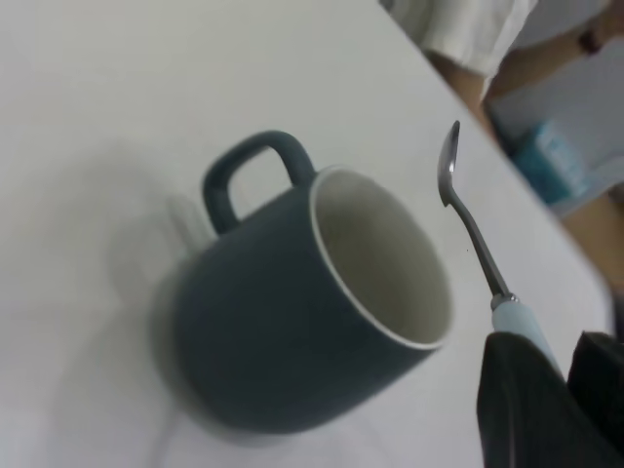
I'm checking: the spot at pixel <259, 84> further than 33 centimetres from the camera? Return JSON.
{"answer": true}
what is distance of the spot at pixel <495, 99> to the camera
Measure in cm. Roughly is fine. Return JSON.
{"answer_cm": 142}
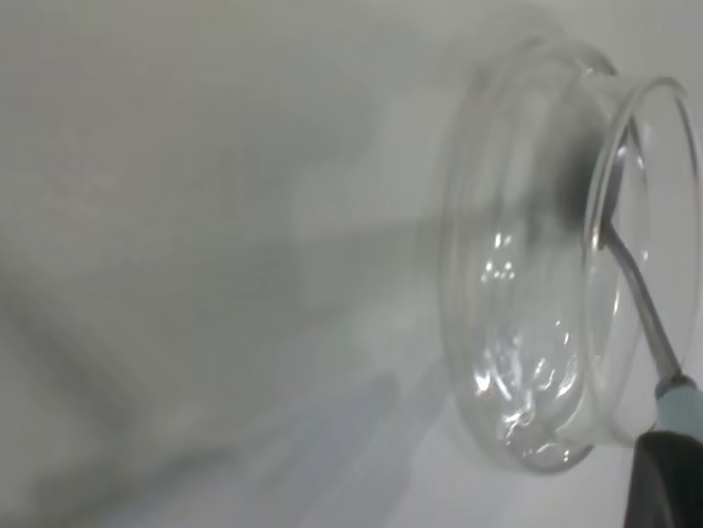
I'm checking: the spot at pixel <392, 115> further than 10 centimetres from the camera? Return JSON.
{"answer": true}
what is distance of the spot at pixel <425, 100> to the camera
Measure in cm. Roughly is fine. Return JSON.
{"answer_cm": 16}
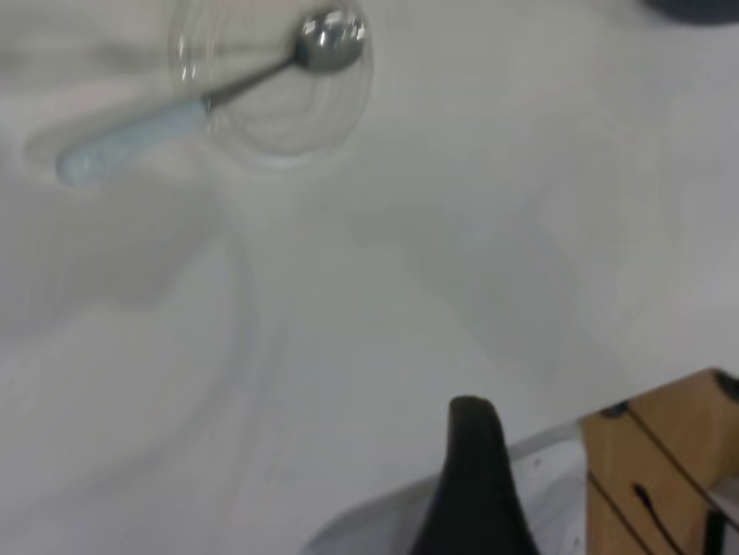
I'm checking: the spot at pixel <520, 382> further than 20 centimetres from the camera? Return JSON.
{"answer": true}
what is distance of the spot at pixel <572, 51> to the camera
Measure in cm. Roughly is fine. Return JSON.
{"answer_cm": 40}
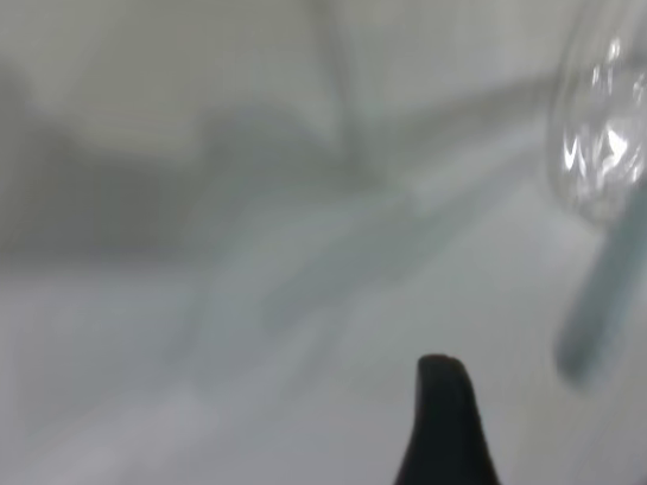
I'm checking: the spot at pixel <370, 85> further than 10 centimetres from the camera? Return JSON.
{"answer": true}
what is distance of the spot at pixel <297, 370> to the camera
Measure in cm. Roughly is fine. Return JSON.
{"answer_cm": 17}
